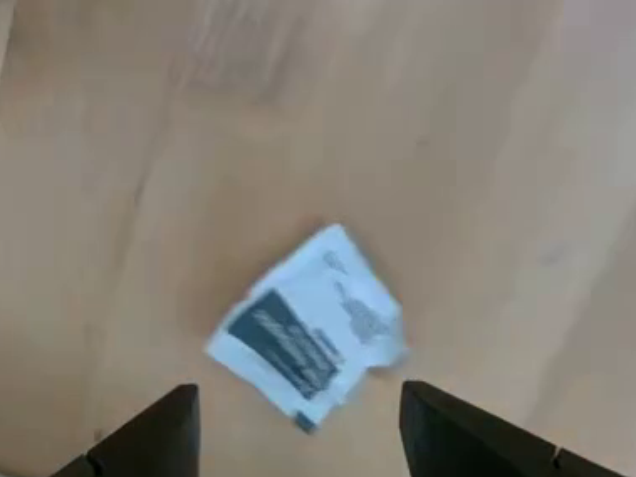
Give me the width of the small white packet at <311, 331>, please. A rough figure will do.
5cm
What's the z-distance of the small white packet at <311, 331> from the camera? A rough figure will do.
17cm
